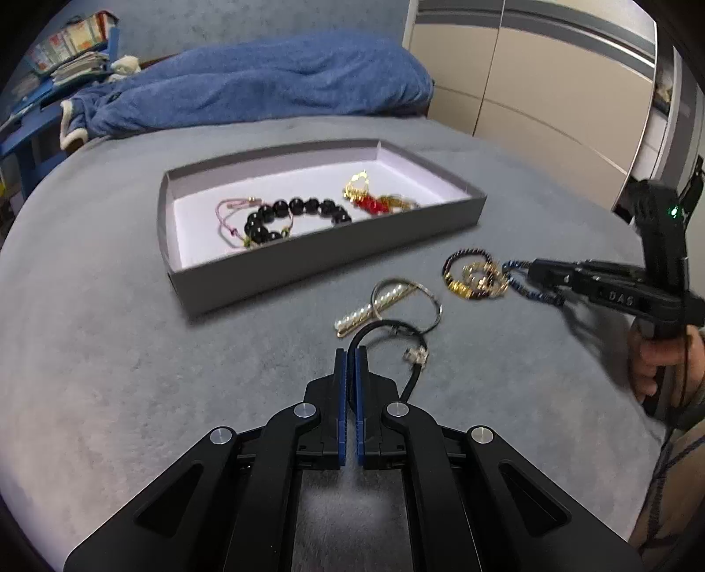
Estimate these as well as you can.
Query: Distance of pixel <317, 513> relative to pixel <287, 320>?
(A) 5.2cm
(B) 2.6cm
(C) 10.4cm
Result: C
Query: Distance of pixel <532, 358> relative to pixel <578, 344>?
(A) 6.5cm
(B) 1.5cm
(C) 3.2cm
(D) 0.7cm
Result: A
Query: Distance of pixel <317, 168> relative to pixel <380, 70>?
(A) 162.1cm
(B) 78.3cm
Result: B
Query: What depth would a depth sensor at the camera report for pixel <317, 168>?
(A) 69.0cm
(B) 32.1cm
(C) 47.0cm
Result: B
